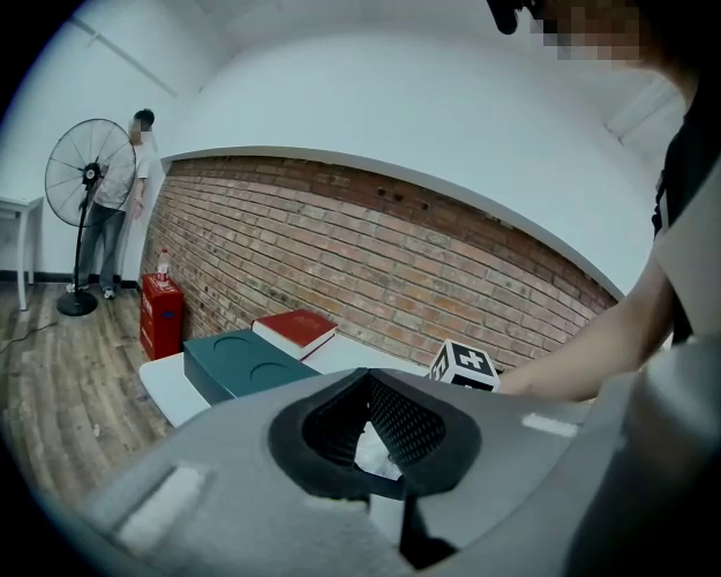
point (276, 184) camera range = 76 cm
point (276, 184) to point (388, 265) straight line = 71 cm
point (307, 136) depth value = 58 cm
